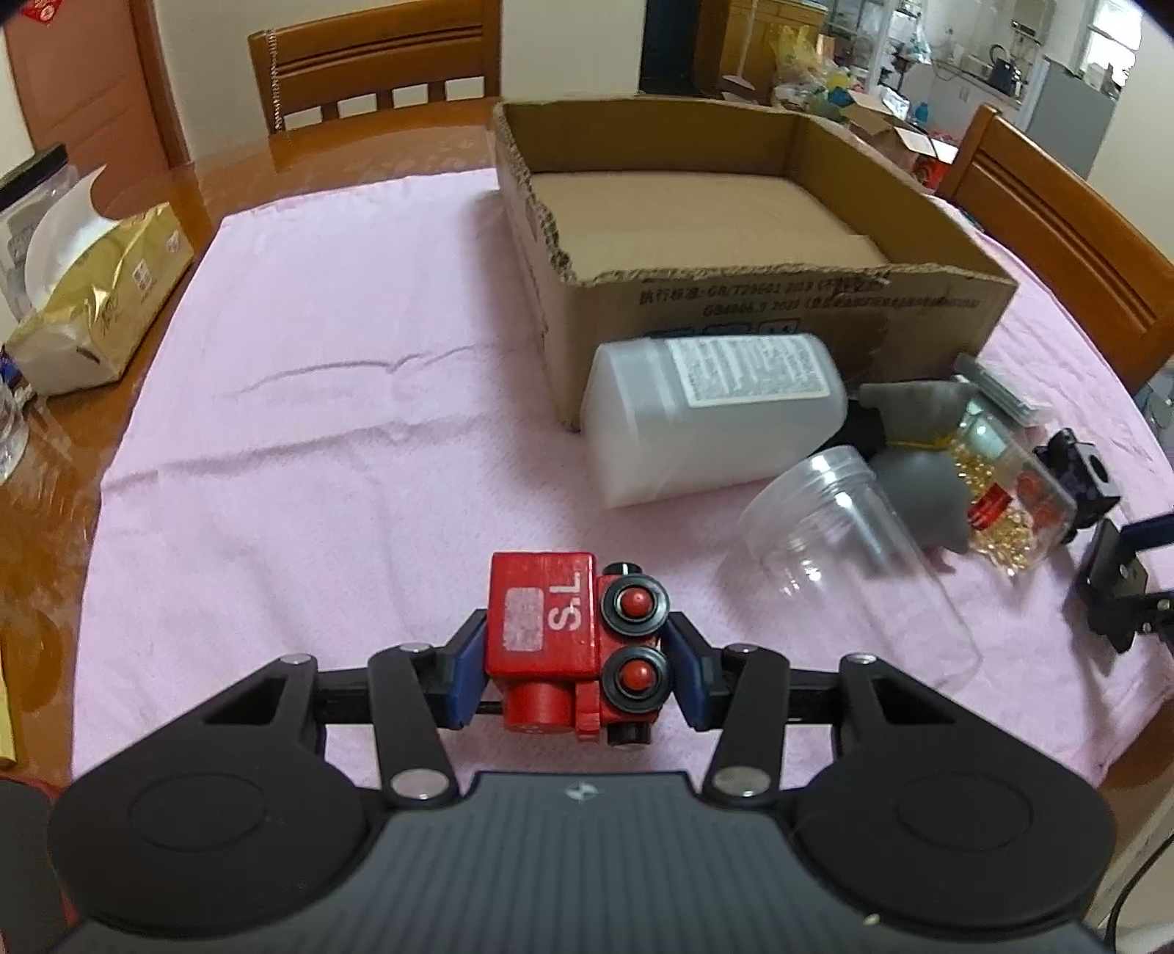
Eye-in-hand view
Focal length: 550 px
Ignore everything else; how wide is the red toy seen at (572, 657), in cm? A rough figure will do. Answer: 4 cm.
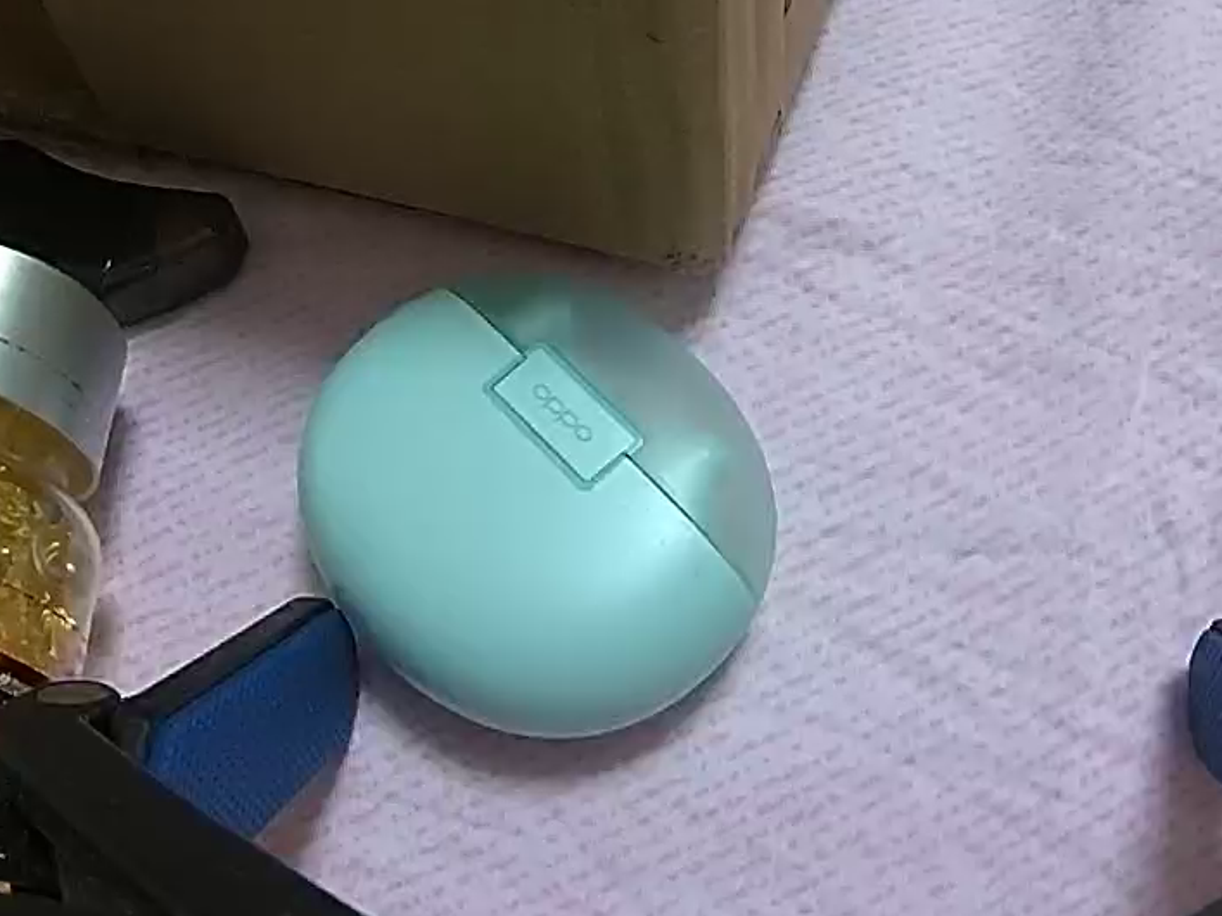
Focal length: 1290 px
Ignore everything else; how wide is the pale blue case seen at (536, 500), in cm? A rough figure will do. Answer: 5 cm.
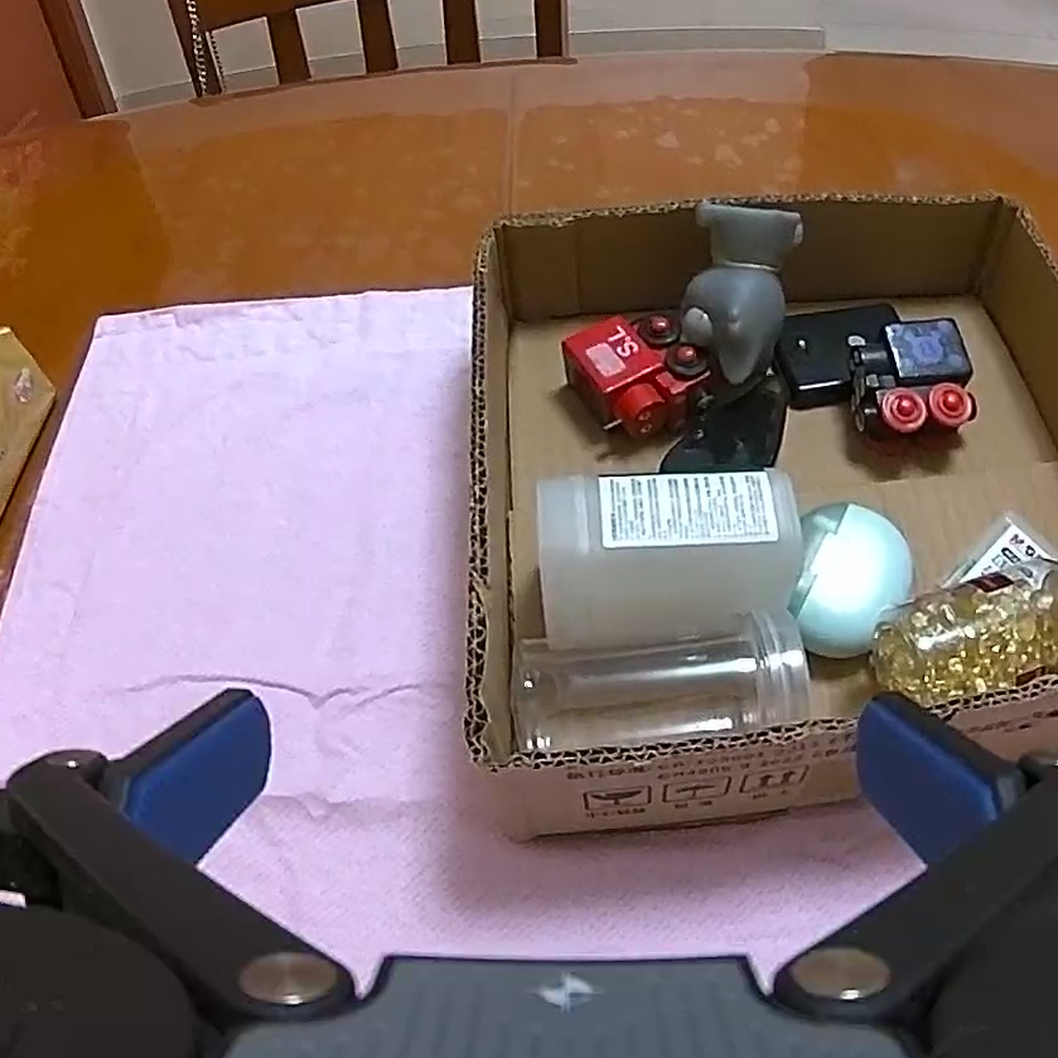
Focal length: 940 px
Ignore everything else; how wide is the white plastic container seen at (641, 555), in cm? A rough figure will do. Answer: 5 cm.
